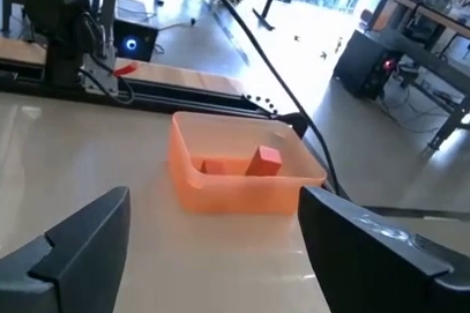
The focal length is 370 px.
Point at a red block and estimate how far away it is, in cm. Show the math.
Location: (266, 163)
Endpoints: (252, 160), (281, 160)
Span in the image = 281 − 252 = 29 px
True span ≈ 3.6 cm
Depth = focal length × true span / span in the image = 370 × 3.6 / 29 = 45.9 cm
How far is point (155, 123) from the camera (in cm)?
57.9
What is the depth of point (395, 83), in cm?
354.4
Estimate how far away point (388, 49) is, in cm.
312.4
